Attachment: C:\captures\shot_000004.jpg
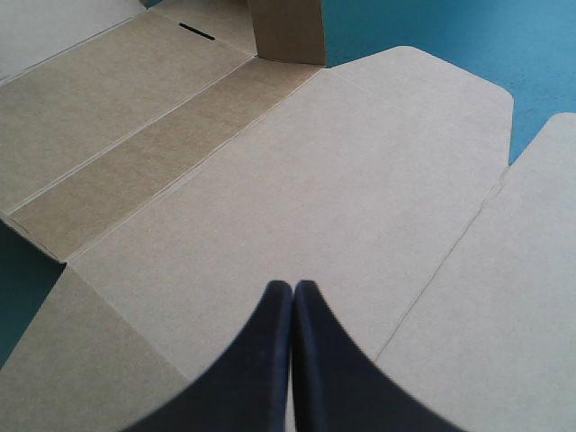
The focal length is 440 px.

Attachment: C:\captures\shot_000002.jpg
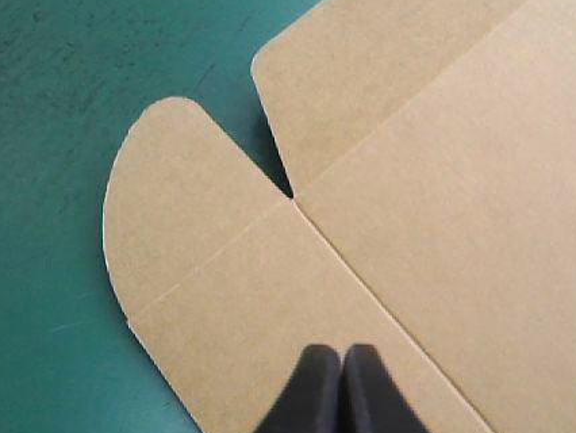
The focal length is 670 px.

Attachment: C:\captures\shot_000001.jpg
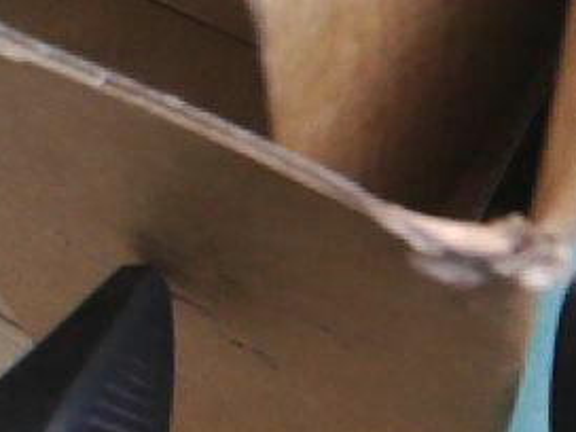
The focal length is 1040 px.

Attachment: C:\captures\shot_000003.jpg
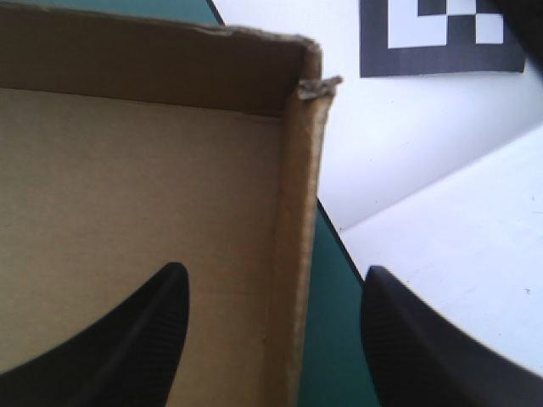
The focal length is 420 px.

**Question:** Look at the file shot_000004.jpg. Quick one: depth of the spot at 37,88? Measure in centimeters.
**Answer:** About 45.0 cm from the camera.

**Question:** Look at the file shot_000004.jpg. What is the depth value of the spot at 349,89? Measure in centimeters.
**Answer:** About 43.0 cm.

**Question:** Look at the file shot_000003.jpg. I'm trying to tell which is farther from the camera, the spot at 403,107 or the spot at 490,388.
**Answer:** That would be the spot at 403,107.

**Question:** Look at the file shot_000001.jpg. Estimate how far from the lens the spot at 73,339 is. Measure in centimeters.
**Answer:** 10.2 cm or so.

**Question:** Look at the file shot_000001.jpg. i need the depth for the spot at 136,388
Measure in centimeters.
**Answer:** That's 10.8 cm.

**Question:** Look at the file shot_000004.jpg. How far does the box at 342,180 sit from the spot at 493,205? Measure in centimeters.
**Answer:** Roughly 11.1 cm in a straight line.

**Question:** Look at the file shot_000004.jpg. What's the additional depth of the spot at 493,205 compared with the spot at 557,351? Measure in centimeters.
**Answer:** The spot at 493,205 sits 7.3 cm further back.

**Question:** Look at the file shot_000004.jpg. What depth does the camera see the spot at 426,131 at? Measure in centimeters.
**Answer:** Approximately 38.8 cm.

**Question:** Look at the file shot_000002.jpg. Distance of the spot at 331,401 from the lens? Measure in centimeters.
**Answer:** Looks like 9.7 cm.

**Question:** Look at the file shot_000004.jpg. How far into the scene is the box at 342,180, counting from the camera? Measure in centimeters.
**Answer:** The depth is 34.9 cm.

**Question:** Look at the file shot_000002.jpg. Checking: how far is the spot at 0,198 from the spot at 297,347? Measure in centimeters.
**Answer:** My estimate is 18.2 cm.

